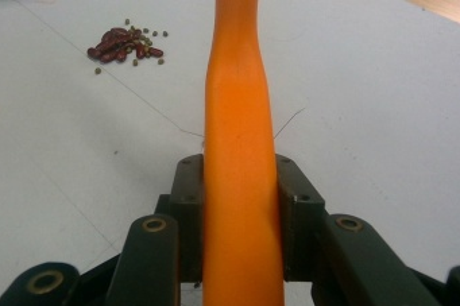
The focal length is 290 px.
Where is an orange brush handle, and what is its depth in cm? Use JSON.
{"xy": [242, 239], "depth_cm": 7.9}
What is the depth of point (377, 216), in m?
0.20
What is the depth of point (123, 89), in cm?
24.4
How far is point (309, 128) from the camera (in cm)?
23.2
